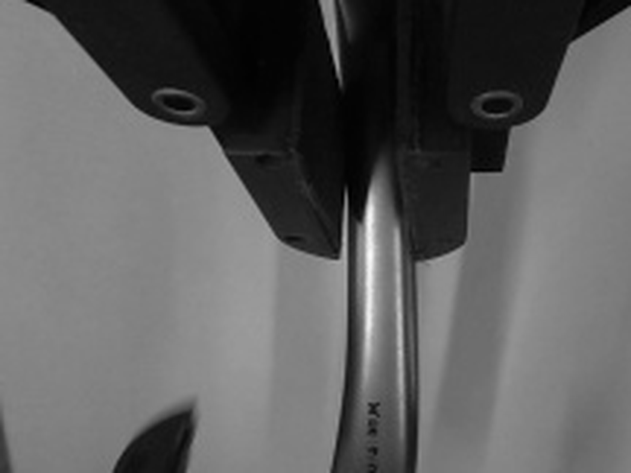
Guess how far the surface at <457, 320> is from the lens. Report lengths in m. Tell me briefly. About 0.186m.
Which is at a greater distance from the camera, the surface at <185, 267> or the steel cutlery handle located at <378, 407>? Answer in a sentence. The farther one is the surface at <185, 267>.
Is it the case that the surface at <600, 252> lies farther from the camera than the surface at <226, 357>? no
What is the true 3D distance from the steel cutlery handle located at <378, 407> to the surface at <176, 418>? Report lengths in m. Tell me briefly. roughly 0.035m
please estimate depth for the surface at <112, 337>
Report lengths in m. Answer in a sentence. It's about 0.209m away.
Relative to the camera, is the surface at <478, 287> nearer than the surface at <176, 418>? no
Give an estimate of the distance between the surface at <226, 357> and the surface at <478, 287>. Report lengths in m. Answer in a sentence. The distance is about 0.081m.
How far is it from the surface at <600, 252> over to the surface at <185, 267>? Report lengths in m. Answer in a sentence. It comes to 0.120m.
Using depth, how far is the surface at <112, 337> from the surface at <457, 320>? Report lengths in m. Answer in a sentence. I'd say 0.106m.
